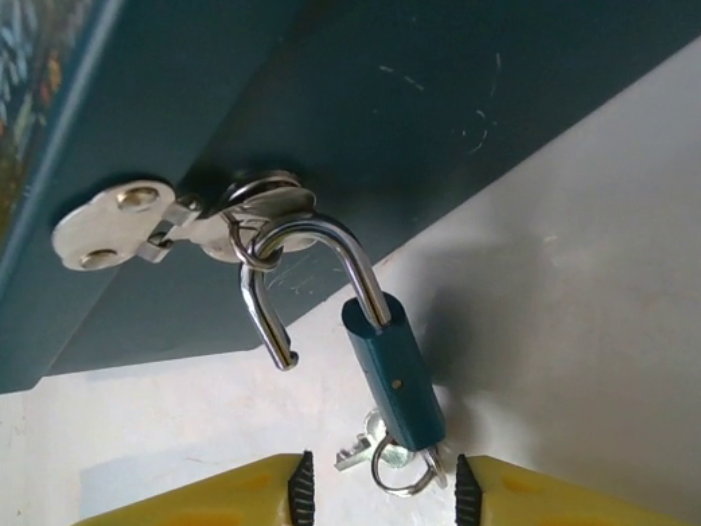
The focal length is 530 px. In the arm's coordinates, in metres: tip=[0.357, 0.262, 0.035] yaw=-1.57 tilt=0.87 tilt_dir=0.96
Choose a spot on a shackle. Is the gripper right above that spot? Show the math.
Shackle: at (342, 242)
Where the gripper would land: (426, 464)
Error right in the picture ≈ -0.001 m
Error up in the picture ≈ 0.042 m
Picture right, in the arm's axes = (cos(yaw), sin(yaw)) = (cos(-1.57), sin(-1.57)) = (0.001, -1.000)
Picture up, in the arm's axes = (-sin(yaw), cos(yaw)) = (1.000, 0.001)
Move = error right · picture right + error up · picture up = -0.001 · (0.001, -1.000) + 0.042 · (1.000, 0.001) = (0.042, 0.001) m
Goal = tip + move = (0.357, 0.262) + (0.042, 0.001) = (0.399, 0.263) m
Distance to move = √(0.042² + 0.001²) = 0.042 m
Lined up (within 0.02 m)? 0.042 ≥ 0.02, so no
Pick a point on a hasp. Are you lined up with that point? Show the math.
Hasp: at (111, 230)
Where the gripper would land: (426, 464)
Error right in the picture ≈ -0.011 m
Error up in the picture ≈ 0.042 m
Picture right, in the arm's axes = (cos(yaw), sin(yaw)) = (cos(-1.57), sin(-1.57)) = (0.001, -1.000)
Picture up, in the arm's axes = (-sin(yaw), cos(yaw)) = (1.000, 0.001)
Move = error right · picture right + error up · picture up = -0.011 · (0.001, -1.000) + 0.042 · (1.000, 0.001) = (0.042, 0.011) m
Goal = tip + move = (0.357, 0.262) + (0.042, 0.011) = (0.399, 0.273) m
Distance to move = √(0.042² + 0.011²) = 0.043 m
Lined up (within 0.02 m)? 0.043 ≥ 0.02, so no
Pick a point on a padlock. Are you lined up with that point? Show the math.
Padlock: at (397, 371)
Where the gripper would land: (426, 464)
Error right in the picture ≈ -0.002 m
Error up in the picture ≈ 0.019 m
Picture right, in the arm's axes = (cos(yaw), sin(yaw)) = (cos(-1.57), sin(-1.57)) = (0.001, -1.000)
Picture up, in the arm's axes = (-sin(yaw), cos(yaw)) = (1.000, 0.001)
Move = error right · picture right + error up · picture up = -0.002 · (0.001, -1.000) + 0.019 · (1.000, 0.001) = (0.019, 0.002) m
Goal = tip + move = (0.357, 0.262) + (0.019, 0.002) = (0.376, 0.264) m
Distance to move = √(0.019² + 0.002²) = 0.019 m
Lined up (within 0.02 m)? 0.019 < 0.02, so yes
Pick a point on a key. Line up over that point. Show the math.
Key: at (388, 459)
Where the gripper would land: (426, 464)
Error right in the picture ≈ -0.020 m
Error up in the picture ≈ -0.006 m
Picture right, in the arm's axes = (cos(yaw), sin(yaw)) = (cos(-1.57), sin(-1.57)) = (0.001, -1.000)
Picture up, in the arm's axes = (-sin(yaw), cos(yaw)) = (1.000, 0.001)
Move = error right · picture right + error up · picture up = -0.020 · (0.001, -1.000) + (-0.006) · (1.000, 0.001) = (-0.006, 0.020) m
Goal = tip + move = (0.357, 0.262) + (-0.006, 0.020) = (0.351, 0.282) m
Distance to move = √((-0.006)² + 0.020²) = 0.021 m
Lined up to begin with (within 0.02 m)? 0.021 ≥ 0.02, so no
